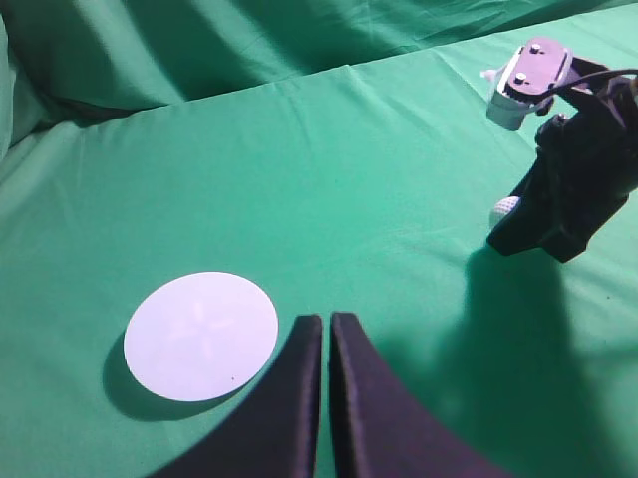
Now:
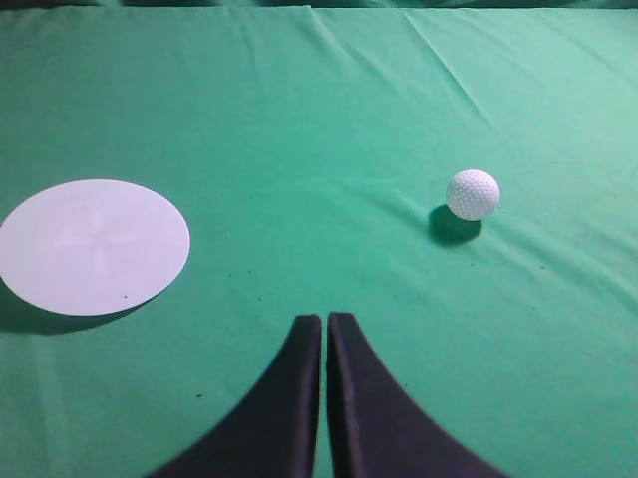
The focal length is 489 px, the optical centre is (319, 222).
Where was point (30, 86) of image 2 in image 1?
[124, 194]
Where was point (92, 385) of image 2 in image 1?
hidden
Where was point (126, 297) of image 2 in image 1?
[233, 378]
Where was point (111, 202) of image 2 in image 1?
[207, 293]
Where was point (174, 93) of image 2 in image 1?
[242, 177]
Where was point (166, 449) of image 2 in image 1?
out of view
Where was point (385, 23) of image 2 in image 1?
[420, 66]
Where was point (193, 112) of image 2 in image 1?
[261, 192]
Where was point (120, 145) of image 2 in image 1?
[205, 237]
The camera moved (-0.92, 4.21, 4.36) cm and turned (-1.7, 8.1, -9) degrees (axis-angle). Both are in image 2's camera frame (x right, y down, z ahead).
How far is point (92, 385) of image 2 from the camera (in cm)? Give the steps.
In image 1: hidden, so can't triangulate
Estimated depth: about 26.9 cm
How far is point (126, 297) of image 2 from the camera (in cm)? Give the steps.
In image 1: (233, 378)
Lens distortion: small
With the camera's turn undone = (233, 378) rotated by (1.7, -8.1, 9) degrees = (137, 347)
Shift in y = 347 - 297 = 50 px
Pixels from centre = 347 - 222 = 125 px
Depth = (focal length * move down - pixels from centre * move ahead) / shift = (489 * 4.21 - 125 * 4.36) / 50 = (2058.69 - 545) / 50 = 1513.69 / 50 = 30.3 cm
